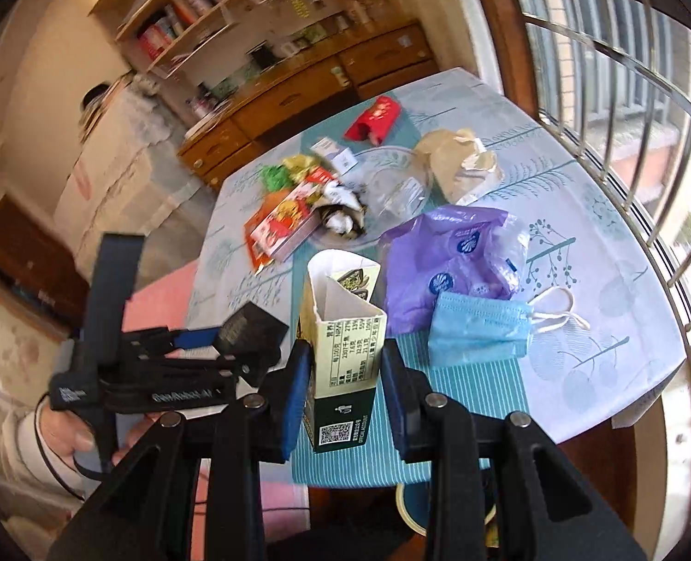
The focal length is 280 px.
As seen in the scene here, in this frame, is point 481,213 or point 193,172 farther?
point 193,172

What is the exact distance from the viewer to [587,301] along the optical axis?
0.191 metres

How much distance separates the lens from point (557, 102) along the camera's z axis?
566 mm

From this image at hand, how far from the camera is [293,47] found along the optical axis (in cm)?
105.8

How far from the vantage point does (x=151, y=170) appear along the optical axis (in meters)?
1.067

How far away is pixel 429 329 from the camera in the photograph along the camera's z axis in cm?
26.0

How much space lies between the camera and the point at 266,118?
3.314 feet

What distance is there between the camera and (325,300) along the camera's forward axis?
13.0cm

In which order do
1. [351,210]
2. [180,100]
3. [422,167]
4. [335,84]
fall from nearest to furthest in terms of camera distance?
[351,210] → [422,167] → [335,84] → [180,100]

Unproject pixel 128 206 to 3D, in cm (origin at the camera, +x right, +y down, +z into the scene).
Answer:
(-119.5, -39.6, 118.3)

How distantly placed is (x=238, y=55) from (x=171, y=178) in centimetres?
75.8

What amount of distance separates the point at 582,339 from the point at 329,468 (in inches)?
10.36

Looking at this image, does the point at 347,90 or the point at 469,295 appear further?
the point at 347,90

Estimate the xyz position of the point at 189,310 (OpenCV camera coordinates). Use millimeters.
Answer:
(-289, 57, 470)

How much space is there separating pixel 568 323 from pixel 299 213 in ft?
1.118

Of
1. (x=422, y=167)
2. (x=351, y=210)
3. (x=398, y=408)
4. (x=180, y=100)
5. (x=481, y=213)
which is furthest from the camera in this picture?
(x=180, y=100)

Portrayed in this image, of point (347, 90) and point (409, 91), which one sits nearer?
point (409, 91)

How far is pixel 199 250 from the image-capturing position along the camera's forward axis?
149.9 cm

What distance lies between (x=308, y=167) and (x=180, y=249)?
140.4 centimetres

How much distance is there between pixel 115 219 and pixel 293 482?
5.791ft

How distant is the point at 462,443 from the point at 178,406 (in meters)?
0.192

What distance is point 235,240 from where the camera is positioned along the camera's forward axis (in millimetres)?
500

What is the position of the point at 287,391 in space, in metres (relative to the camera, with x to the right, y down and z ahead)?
(-0.018, 0.036, 0.085)
